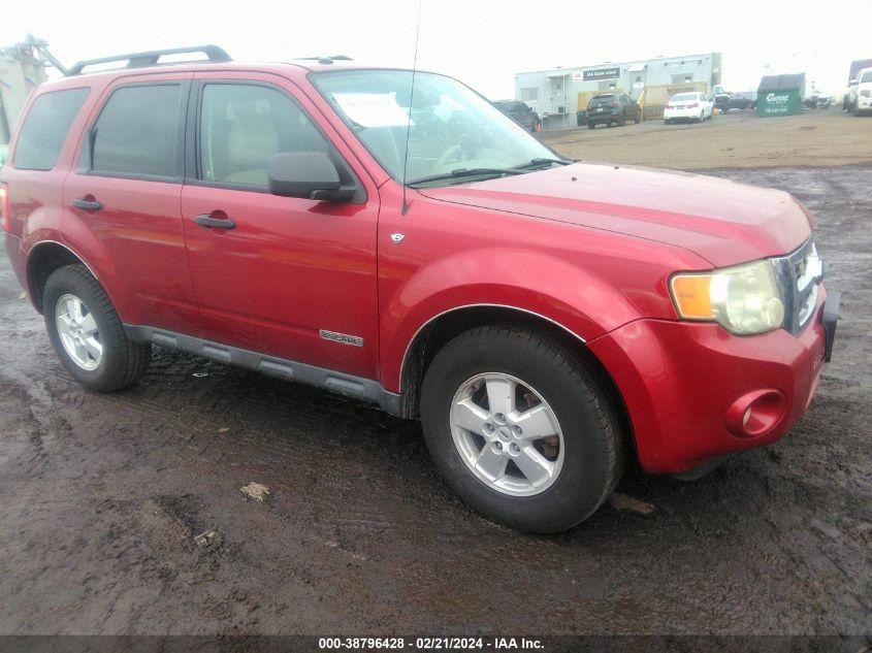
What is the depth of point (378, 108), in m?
3.383
